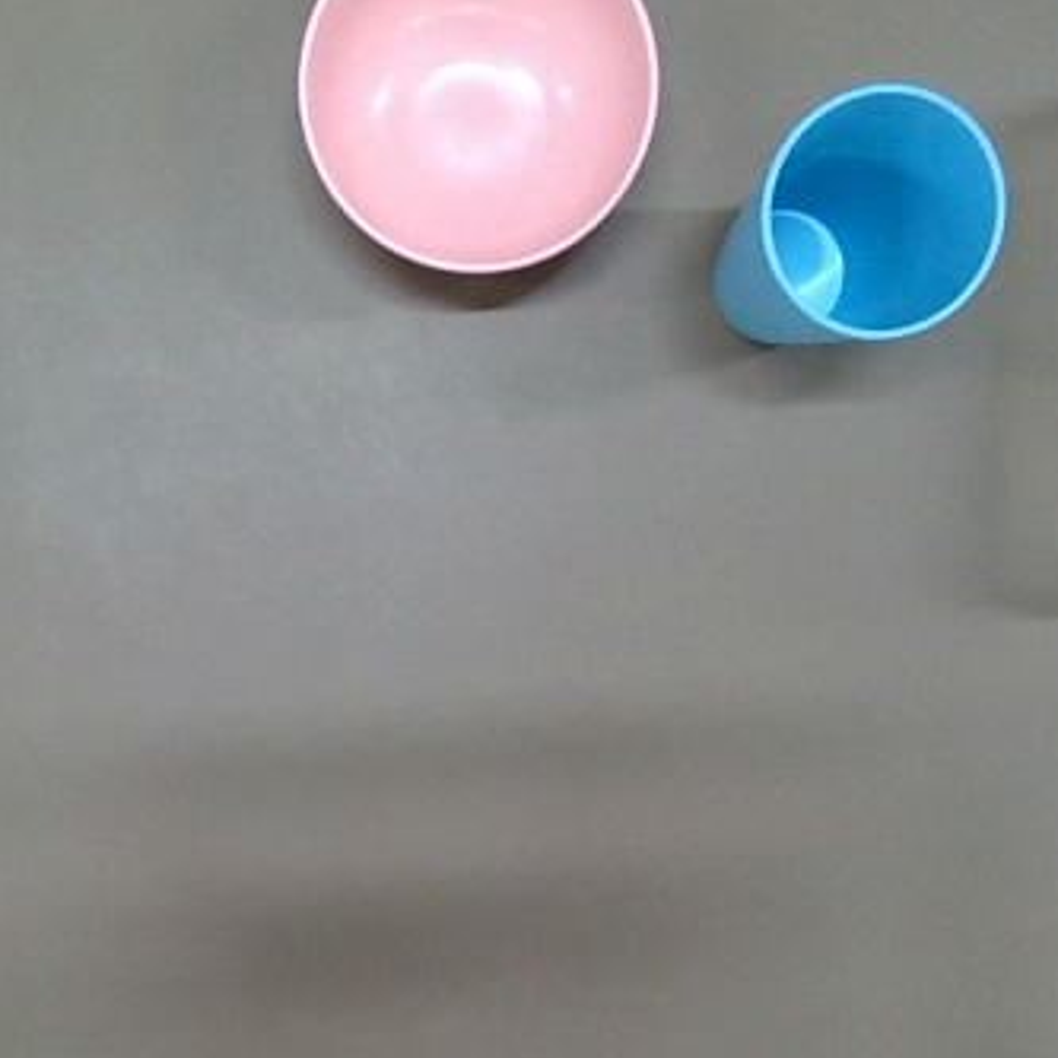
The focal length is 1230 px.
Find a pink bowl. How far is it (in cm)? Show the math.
Location: (481, 74)
Endpoints: (300, 106), (656, 106)
Span in pixels = 656 - 300 = 356 px
True span ~ 13.5 cm
Distance from the camera = focal length * true span / span in pixels = 1230 * 13.5 / 356 = 46.6 cm
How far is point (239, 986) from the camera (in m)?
0.56
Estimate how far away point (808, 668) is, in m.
0.54
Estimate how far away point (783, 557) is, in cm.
53.6
